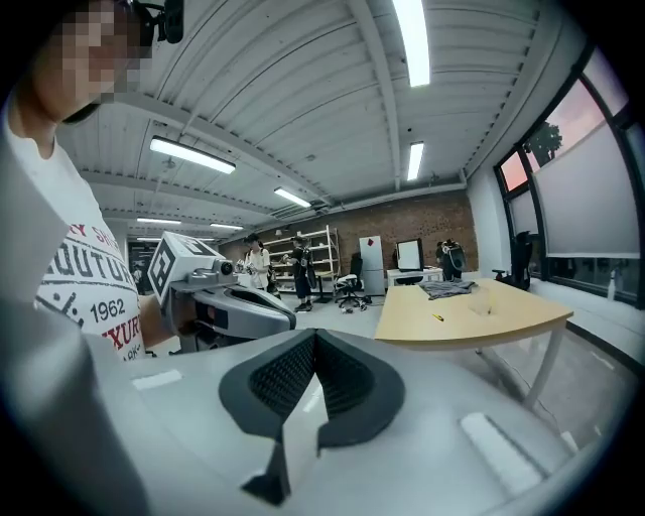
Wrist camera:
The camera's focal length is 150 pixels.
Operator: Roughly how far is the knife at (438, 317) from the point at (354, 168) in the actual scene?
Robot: 328 cm
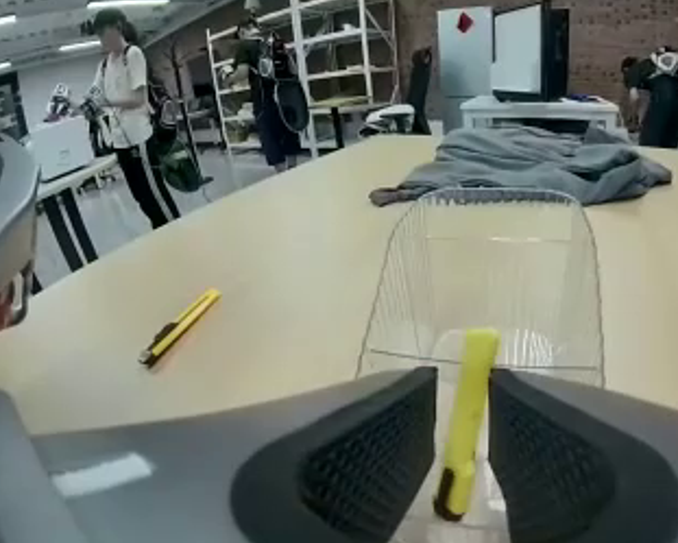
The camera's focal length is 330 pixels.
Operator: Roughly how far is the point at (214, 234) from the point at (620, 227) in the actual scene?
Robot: 57 cm
